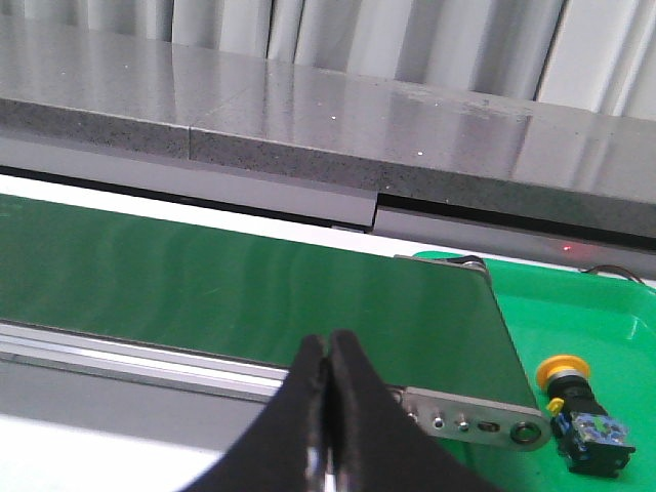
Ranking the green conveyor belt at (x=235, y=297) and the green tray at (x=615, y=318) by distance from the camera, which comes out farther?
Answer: the green tray
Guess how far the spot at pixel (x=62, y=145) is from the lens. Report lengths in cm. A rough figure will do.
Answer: 58 cm
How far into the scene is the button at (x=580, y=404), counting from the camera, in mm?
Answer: 345 mm
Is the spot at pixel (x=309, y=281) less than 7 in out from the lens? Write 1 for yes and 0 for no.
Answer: 0
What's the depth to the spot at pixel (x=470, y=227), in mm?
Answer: 586 mm
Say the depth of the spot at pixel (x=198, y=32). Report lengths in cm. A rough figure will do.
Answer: 110 cm
